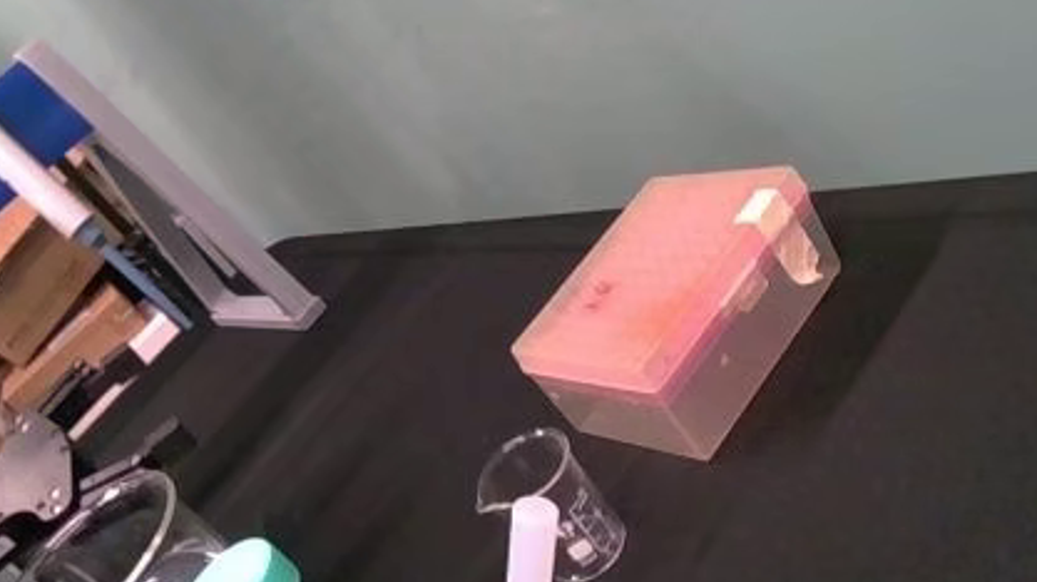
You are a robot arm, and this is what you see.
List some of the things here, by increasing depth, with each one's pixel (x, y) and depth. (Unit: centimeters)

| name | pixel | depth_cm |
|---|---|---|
| pink pipette tip box | [677, 317] | 37.2 |
| cardboard box | [105, 322] | 186.4 |

